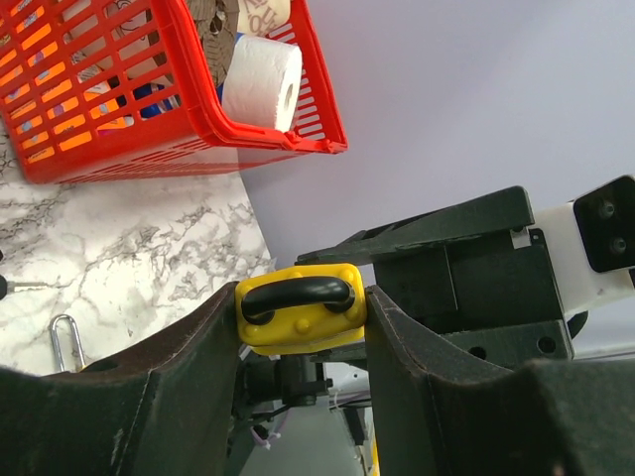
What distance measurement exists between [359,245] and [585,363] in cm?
16.0

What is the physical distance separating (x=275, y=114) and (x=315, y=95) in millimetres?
285

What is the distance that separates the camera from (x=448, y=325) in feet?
0.684

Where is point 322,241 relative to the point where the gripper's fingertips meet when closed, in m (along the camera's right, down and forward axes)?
(0.012, -0.021, 0.687)

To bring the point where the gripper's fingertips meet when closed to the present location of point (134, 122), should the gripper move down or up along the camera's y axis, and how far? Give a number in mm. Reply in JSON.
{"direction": "up", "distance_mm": 115}

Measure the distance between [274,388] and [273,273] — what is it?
1.666 ft

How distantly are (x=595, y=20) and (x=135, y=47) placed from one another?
698 millimetres

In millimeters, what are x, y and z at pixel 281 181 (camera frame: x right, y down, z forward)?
(-83, -129, 828)

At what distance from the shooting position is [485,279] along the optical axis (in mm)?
207

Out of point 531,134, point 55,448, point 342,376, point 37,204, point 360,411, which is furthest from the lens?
point 360,411

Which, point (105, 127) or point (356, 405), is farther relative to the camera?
point (356, 405)

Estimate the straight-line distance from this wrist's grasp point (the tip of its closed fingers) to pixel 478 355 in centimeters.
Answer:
10.2

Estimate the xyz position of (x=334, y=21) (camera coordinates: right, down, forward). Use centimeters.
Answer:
(2.7, -41.1, 71.5)

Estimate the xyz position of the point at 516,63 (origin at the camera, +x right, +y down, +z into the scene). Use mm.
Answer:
(337, -307, 660)

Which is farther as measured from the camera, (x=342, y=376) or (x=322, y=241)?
(x=342, y=376)

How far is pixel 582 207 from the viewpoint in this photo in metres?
0.194

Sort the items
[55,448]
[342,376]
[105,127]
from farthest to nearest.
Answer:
[342,376]
[105,127]
[55,448]

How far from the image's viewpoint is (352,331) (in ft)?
0.428

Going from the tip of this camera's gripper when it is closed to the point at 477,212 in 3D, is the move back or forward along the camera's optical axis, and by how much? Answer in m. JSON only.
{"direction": "forward", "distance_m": 0.050}

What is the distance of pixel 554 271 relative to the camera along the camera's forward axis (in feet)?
0.629

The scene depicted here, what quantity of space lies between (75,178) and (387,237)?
33.7cm

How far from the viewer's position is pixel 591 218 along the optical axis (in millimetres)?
189

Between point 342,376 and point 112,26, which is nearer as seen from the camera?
point 112,26

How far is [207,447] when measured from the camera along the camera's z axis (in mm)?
96

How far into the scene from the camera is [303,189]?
0.820m

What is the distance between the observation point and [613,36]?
61.7 cm

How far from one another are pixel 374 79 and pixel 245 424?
25.12 inches
